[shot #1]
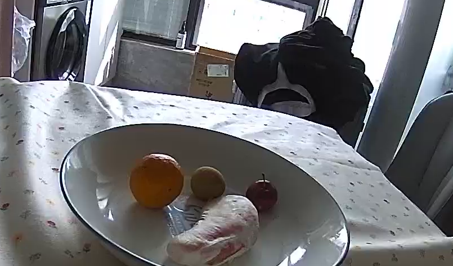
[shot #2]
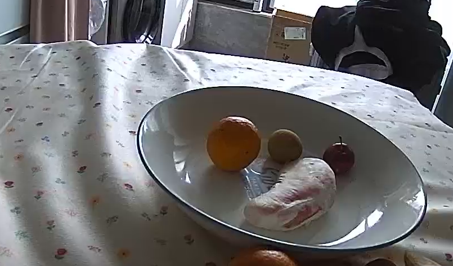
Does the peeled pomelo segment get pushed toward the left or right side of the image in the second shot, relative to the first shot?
right
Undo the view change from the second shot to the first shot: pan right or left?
left
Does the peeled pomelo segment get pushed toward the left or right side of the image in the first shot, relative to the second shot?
left
